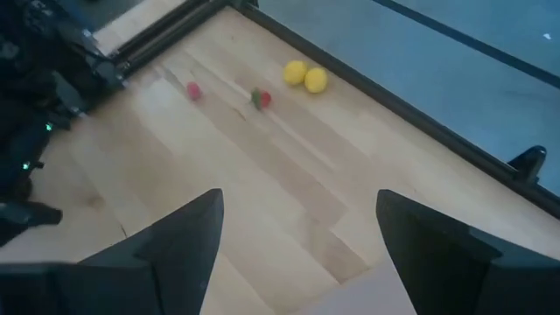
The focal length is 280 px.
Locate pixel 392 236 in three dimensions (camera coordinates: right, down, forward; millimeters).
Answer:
(38, 27, 95)

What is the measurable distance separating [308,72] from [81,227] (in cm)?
49.5

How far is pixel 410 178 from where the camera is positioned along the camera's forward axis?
46.1 cm

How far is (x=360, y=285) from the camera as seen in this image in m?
0.394

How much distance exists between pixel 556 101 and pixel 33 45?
2.098m

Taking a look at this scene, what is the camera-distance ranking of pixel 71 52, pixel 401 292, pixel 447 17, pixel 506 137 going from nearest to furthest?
pixel 401 292 → pixel 71 52 → pixel 506 137 → pixel 447 17

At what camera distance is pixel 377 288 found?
0.388 metres

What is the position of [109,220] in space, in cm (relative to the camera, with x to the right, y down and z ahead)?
(-29.5, 11.1, 48.7)

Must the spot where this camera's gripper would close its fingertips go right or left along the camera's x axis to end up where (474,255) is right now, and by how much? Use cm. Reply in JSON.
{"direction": "right", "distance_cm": 3.1}

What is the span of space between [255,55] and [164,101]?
0.216 meters

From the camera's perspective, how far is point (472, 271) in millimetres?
61

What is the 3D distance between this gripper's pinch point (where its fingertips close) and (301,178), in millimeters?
375

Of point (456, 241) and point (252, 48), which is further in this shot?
point (252, 48)

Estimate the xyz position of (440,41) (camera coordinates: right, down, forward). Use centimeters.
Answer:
(99.0, -71.1, 172.5)

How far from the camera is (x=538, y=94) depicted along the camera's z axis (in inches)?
58.46

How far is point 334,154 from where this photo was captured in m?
0.496

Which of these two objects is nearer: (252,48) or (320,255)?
(320,255)

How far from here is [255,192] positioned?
480 mm

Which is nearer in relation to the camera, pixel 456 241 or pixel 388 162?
pixel 456 241

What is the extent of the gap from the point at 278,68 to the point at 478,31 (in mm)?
1744

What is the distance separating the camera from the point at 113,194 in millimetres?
509

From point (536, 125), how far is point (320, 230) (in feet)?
5.220

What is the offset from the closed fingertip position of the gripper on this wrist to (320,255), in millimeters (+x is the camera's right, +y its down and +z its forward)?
(51, 129, 316)

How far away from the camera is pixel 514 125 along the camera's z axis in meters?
1.424

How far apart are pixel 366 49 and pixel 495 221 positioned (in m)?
1.579

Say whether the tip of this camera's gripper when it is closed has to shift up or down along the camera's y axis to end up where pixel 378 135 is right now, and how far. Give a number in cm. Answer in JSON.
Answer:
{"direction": "up", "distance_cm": 5.7}

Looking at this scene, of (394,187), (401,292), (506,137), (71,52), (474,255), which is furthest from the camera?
(506,137)
